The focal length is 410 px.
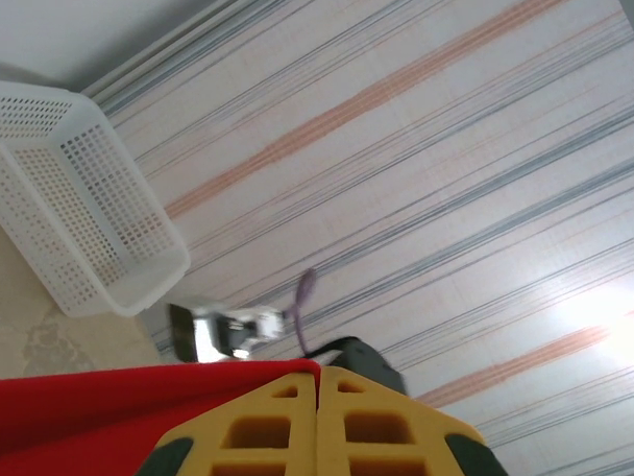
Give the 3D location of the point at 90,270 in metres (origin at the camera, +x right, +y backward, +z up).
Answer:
(-0.290, -0.511, -0.042)

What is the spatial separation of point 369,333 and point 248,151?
39.4cm

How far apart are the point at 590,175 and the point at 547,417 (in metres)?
0.416

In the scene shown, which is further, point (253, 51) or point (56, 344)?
point (253, 51)

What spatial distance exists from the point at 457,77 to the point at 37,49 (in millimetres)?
704

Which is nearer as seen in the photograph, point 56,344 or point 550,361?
point 56,344

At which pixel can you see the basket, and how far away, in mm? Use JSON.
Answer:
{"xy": [76, 199], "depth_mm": 700}

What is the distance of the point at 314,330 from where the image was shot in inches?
29.49

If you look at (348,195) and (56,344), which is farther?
(348,195)

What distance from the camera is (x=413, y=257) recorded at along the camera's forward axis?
71.1cm

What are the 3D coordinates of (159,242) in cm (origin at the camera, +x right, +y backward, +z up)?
(-29.6, -75.5, -0.9)

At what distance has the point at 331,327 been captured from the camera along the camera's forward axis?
744 millimetres

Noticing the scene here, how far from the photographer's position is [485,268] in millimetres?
695

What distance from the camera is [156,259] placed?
0.747 m

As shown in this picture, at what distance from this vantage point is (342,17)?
686 millimetres

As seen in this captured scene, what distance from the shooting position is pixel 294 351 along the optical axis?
75.9 centimetres

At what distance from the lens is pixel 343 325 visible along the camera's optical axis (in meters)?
0.740

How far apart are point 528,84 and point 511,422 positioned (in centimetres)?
57.6
